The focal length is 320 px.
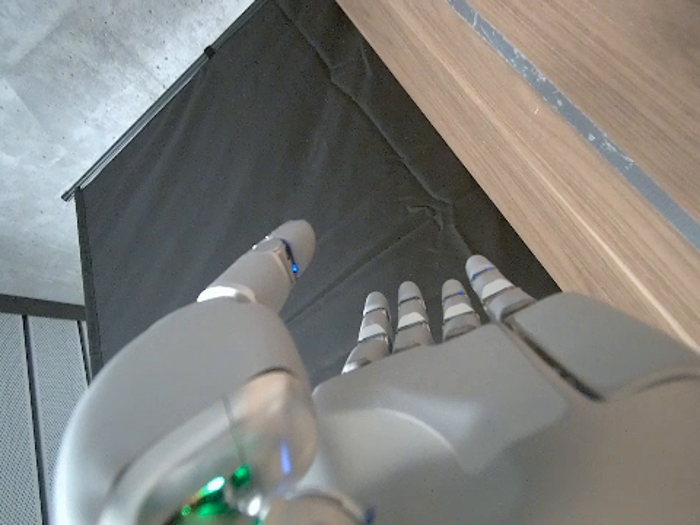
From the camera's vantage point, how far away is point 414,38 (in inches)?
18.37

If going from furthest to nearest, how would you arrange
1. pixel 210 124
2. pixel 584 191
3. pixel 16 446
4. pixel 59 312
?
pixel 59 312
pixel 16 446
pixel 210 124
pixel 584 191

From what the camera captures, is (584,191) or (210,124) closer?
(584,191)

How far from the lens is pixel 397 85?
2.125 ft

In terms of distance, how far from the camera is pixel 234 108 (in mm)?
817

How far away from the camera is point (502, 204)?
19.27 inches

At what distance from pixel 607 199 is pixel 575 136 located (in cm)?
5.7

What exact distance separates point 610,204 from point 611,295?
12.4 centimetres

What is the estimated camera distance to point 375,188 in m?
0.592

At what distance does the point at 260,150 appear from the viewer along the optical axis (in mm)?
736

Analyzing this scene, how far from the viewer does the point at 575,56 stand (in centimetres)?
22.9

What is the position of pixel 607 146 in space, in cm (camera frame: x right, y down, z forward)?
(19.8, -8.1, 24.4)

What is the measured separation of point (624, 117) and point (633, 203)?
68 mm

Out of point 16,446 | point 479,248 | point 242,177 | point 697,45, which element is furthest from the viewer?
point 16,446

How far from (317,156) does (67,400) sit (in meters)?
1.292

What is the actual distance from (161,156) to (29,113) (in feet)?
1.157

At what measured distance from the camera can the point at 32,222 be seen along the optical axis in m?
1.104

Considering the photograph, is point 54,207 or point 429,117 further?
point 54,207

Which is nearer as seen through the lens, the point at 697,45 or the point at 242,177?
the point at 697,45

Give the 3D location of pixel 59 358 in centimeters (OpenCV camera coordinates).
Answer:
(-111.4, 33.9, 128.0)

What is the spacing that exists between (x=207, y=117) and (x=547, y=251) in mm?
821

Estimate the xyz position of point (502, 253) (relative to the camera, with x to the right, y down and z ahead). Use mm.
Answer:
(239, -13, 499)

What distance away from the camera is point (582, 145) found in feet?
0.877
